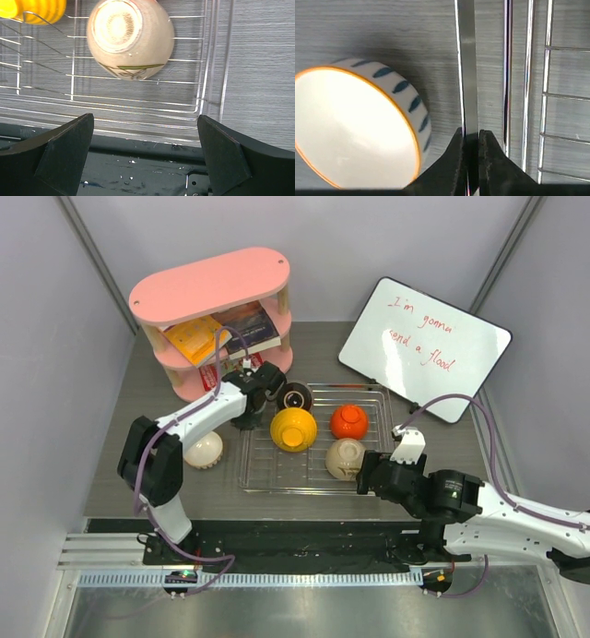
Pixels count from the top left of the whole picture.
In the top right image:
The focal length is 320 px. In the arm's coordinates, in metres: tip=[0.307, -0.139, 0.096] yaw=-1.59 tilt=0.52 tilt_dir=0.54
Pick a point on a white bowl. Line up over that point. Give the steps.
White bowl: pixel (352, 134)
Spot straight below the gripper: (511, 73)
Gap right in the image ≈ -0.126 m
Gap up in the image ≈ -0.058 m
Image right, in the arm's axes = (cos(yaw), sin(yaw)) = (cos(-1.59), sin(-1.59)) = (-0.019, -1.000)
Image up, in the arm's axes = (-sin(yaw), cos(yaw)) = (1.000, -0.019)
Move = gap right · image right + gap up · image up = -0.126 · (-0.019, -1.000) + (-0.058) · (1.000, -0.019) = (-0.056, 0.127) m
Target = tip + move = (0.307, -0.139) + (-0.056, 0.127) = (0.251, -0.012) m
Distance to move = √((-0.056)² + 0.127²) = 0.139 m
Lined up already (within 0.02 m)? 0.139 ≥ 0.02, so no
